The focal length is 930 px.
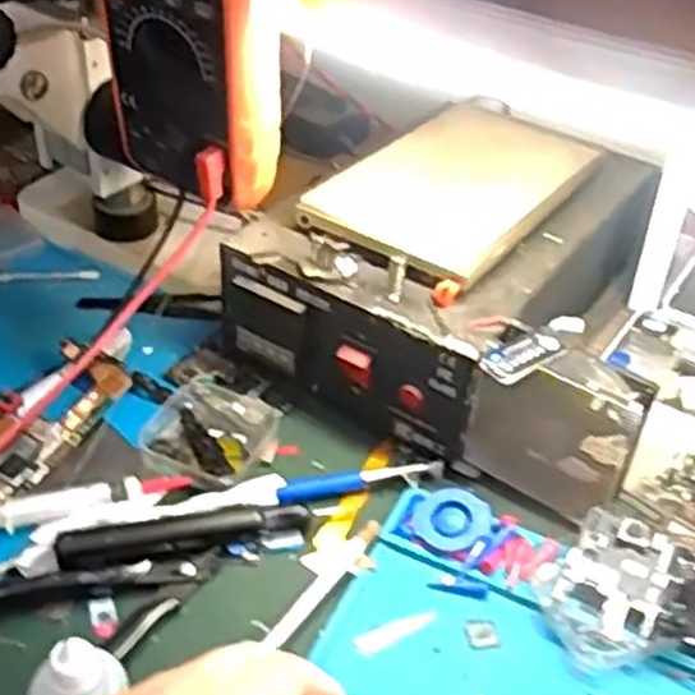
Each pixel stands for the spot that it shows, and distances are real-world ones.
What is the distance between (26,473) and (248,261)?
0.164 m

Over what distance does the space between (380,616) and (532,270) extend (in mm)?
207

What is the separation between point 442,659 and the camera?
1.389ft

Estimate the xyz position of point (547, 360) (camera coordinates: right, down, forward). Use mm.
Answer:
(97, 6, 454)

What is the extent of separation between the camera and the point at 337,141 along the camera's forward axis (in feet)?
2.405

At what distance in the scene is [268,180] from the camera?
1.509 feet

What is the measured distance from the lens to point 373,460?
516mm

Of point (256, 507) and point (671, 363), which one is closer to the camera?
point (256, 507)

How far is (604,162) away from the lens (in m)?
0.593

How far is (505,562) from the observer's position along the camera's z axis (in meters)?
0.458

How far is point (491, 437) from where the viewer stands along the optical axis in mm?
494

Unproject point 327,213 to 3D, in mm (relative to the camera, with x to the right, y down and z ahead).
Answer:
(-12, -77, 530)

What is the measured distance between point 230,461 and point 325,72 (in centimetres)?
29.4

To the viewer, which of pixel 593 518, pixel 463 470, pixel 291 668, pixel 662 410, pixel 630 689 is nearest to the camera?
pixel 291 668

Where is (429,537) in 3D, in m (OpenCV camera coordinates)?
(0.041, 0.095, 0.470)

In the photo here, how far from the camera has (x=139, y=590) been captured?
442mm

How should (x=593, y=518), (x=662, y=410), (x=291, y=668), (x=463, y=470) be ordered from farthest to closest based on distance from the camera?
(x=662, y=410) → (x=463, y=470) → (x=593, y=518) → (x=291, y=668)

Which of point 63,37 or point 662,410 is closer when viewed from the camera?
point 63,37

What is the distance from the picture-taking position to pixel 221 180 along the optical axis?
1.465 ft

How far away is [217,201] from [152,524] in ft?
0.529

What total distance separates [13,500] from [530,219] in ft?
1.052

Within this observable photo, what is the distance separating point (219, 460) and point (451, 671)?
0.540ft

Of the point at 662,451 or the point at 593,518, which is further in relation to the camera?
the point at 662,451
